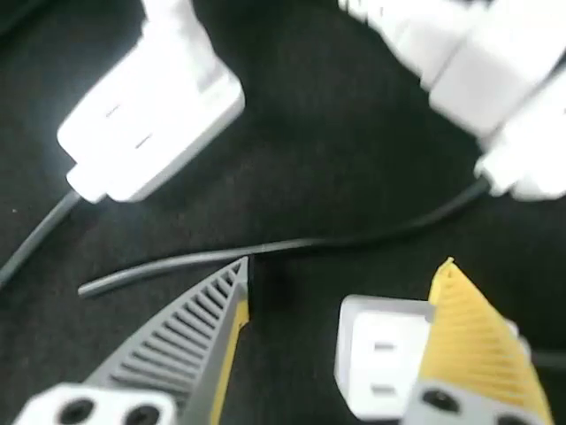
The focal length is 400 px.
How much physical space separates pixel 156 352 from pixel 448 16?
0.356ft

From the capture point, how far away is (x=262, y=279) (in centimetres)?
12.6

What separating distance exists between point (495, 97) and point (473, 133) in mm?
19

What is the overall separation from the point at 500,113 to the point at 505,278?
5.2 cm

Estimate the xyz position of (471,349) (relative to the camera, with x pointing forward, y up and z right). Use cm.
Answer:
(9.0, -3.2, 4.4)

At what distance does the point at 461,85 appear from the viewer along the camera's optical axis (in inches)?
4.33

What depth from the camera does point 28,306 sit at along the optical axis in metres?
0.12

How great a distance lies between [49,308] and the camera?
125 mm

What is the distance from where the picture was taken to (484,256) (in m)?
0.13

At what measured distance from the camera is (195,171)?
12.4 centimetres

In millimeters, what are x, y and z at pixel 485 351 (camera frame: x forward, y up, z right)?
(90, -32, 47)

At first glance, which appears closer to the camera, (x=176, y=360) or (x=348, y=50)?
(x=176, y=360)

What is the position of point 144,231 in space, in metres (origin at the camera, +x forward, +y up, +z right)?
(0.125, -0.007, -0.040)

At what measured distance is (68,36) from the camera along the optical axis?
0.12 meters

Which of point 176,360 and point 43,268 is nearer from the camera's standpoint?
point 176,360

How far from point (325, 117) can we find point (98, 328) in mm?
96

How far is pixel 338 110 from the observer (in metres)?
0.12

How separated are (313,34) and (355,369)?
0.10 metres

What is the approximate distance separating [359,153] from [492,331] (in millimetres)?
61

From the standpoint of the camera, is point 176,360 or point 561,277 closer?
point 176,360

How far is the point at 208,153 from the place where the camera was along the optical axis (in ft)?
0.41
